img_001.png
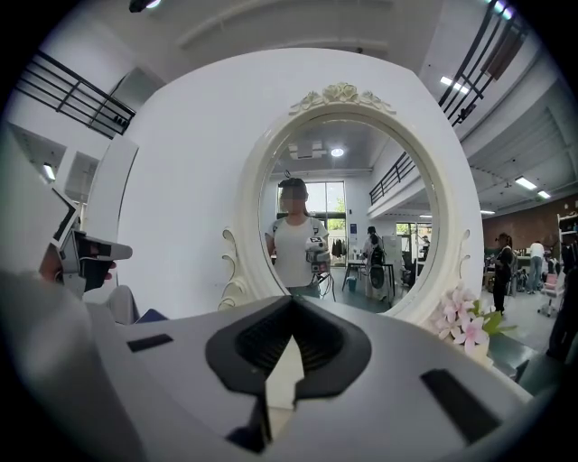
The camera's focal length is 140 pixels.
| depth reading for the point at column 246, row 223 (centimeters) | 30 |
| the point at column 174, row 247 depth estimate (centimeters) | 40 |
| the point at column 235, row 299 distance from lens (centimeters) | 30 |
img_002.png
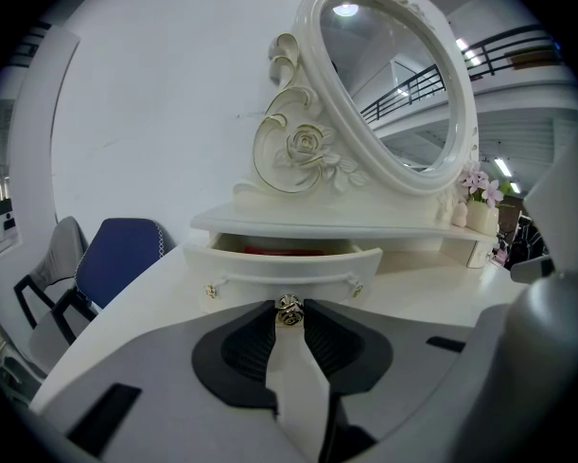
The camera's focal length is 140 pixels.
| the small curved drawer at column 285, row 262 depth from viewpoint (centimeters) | 10 |
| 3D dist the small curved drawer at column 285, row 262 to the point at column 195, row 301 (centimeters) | 13 |
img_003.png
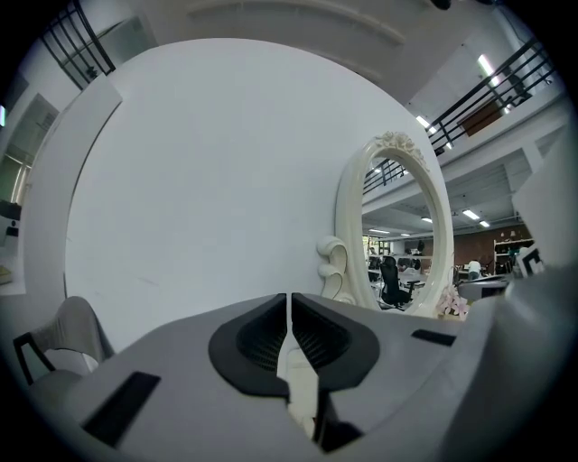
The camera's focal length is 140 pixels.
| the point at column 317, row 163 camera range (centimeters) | 35 |
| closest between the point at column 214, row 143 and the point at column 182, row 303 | point at column 182, row 303 |
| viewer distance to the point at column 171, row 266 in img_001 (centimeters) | 40 |
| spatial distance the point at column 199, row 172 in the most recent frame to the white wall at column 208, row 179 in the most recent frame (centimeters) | 4 |
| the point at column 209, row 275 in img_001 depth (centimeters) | 36 |
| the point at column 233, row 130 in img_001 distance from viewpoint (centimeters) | 40 |
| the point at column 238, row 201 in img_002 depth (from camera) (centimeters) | 24 |
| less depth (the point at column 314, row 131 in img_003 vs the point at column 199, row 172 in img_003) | point at column 199, row 172 in img_003 |
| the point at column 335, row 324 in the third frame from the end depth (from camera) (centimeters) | 6 |
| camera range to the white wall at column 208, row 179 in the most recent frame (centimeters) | 30 |
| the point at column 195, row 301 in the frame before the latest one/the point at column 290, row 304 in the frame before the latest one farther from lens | point at column 195, row 301 in the frame before the latest one |
